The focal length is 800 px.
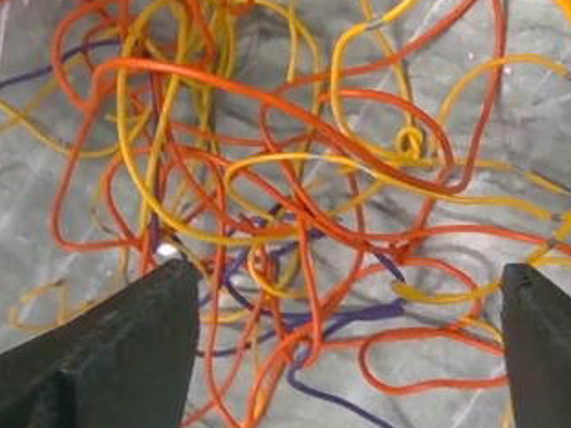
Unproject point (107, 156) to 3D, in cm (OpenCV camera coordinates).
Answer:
(-5.8, -1.9, 26.9)

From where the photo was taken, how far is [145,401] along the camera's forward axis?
11.6 cm

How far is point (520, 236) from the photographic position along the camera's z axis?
202 mm

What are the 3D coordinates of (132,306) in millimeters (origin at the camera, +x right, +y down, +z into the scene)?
(-22, 13, 118)

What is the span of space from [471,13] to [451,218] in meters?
0.055

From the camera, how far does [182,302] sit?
13.4cm

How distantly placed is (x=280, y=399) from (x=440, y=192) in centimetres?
8.7

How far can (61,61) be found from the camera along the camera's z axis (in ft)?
0.886

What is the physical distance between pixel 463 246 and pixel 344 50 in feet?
0.209

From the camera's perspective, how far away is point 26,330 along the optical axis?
0.300m

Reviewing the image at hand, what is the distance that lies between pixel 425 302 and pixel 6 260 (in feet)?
0.525

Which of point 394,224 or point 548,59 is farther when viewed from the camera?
point 394,224

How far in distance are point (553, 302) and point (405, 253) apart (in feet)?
0.347

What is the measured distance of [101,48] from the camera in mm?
263

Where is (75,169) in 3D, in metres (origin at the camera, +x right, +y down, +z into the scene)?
(-0.069, -0.015, 0.276)

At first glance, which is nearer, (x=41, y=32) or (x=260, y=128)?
(x=260, y=128)

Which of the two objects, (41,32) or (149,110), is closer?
(149,110)

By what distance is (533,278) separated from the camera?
0.419ft

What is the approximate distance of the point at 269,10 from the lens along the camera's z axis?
230mm

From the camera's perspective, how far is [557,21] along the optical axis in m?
0.190

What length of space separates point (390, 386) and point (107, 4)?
0.488 ft

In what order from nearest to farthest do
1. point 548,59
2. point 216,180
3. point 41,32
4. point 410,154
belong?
point 548,59 < point 410,154 < point 216,180 < point 41,32

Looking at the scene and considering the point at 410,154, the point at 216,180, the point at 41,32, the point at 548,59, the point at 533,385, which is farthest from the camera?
the point at 41,32
